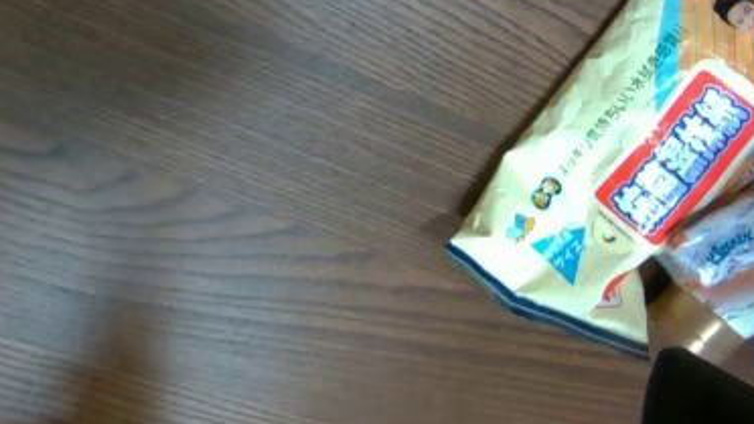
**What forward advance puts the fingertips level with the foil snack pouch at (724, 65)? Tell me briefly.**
About 24.4 centimeters along the axis.

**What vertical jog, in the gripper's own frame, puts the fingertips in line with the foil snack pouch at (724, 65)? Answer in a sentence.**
Move the gripper 3.4 centimeters down.

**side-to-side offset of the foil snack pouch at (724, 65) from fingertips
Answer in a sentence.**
It comes to 21.7 centimeters right.

